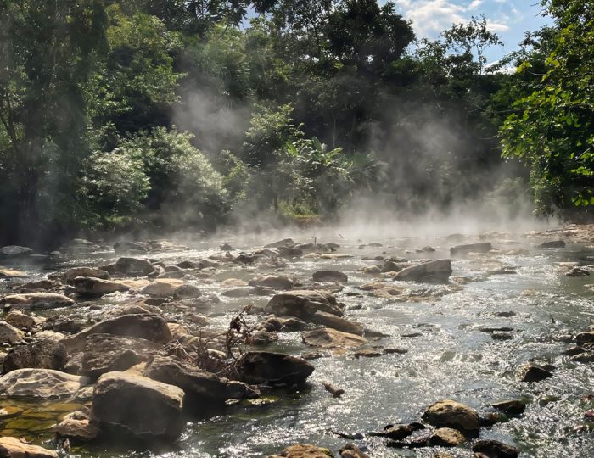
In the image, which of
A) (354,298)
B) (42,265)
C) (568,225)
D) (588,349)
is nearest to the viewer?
(588,349)

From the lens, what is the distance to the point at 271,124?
121ft

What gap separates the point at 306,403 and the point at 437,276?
8.74 meters

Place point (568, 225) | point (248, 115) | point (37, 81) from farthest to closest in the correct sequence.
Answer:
1. point (248, 115)
2. point (568, 225)
3. point (37, 81)

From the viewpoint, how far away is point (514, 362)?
728 centimetres

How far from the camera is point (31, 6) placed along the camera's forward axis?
2297cm

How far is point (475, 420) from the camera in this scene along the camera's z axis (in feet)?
17.3

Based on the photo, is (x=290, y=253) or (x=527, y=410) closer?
(x=527, y=410)

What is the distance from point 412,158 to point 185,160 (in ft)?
55.7

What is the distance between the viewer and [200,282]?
47.3 feet

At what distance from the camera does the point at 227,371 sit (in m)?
6.52

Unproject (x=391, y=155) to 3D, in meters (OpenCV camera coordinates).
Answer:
(6.68, -5.18, 41.59)

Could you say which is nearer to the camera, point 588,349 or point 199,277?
point 588,349

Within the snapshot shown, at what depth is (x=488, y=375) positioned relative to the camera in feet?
22.4

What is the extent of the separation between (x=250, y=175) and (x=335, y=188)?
5.19 metres

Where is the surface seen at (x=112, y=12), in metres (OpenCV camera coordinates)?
(-11.67, -13.71, 37.28)

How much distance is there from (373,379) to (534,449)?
7.02ft

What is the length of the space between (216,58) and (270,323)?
36.0 meters

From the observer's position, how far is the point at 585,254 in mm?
18750

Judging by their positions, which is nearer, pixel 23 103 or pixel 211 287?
pixel 211 287

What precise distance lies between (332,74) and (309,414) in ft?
127

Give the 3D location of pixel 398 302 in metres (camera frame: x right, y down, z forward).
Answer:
(1.97, 1.43, 11.46)

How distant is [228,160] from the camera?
36031 millimetres
